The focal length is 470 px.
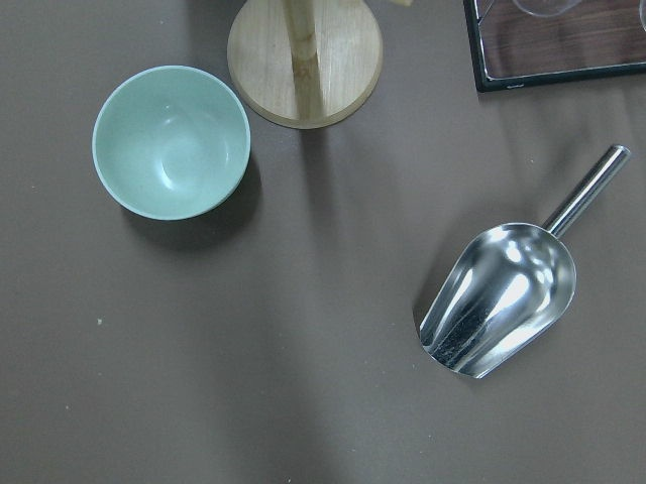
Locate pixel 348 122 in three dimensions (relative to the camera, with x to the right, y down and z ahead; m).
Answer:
(0.024, -0.114, 0.451)

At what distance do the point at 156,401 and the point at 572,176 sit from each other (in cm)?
44.4

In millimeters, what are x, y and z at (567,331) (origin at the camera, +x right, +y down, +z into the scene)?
(225, 84, 431)

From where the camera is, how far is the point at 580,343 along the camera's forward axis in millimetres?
430

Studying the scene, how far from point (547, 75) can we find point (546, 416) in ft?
1.05

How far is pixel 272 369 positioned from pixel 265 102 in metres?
0.25

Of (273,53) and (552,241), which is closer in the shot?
(552,241)

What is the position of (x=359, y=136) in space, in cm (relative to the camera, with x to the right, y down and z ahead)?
(3.4, -10.0, 45.0)

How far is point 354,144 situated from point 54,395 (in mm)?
368

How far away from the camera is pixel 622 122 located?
0.45 metres

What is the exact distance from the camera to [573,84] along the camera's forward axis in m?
0.45

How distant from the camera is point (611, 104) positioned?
448 millimetres

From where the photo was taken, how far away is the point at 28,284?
44.3 centimetres

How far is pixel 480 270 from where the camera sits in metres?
0.41

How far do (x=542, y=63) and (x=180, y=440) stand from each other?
19.39 inches

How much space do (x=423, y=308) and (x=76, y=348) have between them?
327 millimetres

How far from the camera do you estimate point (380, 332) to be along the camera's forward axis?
0.43 metres

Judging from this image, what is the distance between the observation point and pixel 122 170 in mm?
415

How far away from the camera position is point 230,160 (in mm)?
430

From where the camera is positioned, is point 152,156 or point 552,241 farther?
point 152,156

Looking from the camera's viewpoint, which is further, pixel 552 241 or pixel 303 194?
pixel 303 194
